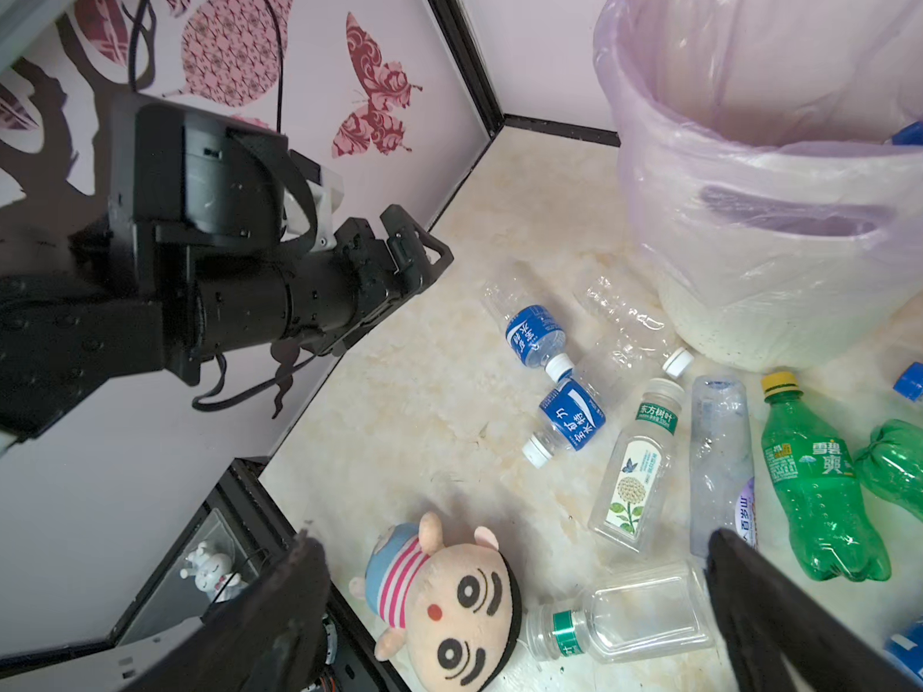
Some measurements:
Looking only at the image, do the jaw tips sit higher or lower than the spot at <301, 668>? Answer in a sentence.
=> The jaw tips are higher in the image.
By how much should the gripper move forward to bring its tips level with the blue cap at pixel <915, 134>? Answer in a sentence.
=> The approach depth from the fingertips to the blue cap at pixel <915, 134> is about 28.6cm.
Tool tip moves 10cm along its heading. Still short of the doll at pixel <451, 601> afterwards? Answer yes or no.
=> Yes.
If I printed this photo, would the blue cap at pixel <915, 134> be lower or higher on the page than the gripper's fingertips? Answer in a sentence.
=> The blue cap at pixel <915, 134> is higher in the photo.
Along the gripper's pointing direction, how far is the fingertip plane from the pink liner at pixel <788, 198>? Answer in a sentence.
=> The axial distance from the jaws to the pink liner at pixel <788, 198> is 13.2cm.
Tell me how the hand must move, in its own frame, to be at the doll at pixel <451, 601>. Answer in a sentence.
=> It's 5.3cm to the left, 26.9cm down and 14.7cm forward in the gripper's frame.
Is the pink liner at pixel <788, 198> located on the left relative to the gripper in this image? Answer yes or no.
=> No.
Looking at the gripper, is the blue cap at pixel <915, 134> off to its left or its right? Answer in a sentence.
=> To line up with the blue cap at pixel <915, 134>, the gripper must shift right.
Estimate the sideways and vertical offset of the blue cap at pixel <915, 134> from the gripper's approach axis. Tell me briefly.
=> You'd move 33.1cm to the right and 7.8cm up.
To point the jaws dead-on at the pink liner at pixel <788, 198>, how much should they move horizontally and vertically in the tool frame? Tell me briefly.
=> It's 13.4cm to the right and 5.6cm up.
